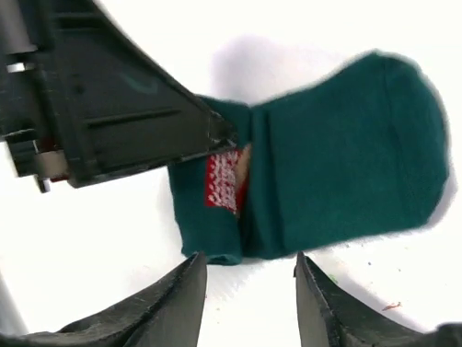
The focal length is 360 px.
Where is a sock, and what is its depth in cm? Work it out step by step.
Location: (348, 151)
Edge pixels: (171, 188), (445, 129)
Apparent size = sqrt((445 - 171)^2 + (188 - 129)^2) = 280 px
Real size: about 13.3 cm
Distance = focal length * real size / apparent size = 360 * 13.3 / 280 = 17.1 cm
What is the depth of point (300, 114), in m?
0.191
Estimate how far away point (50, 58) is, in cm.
12.1
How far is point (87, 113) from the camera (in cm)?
13.8
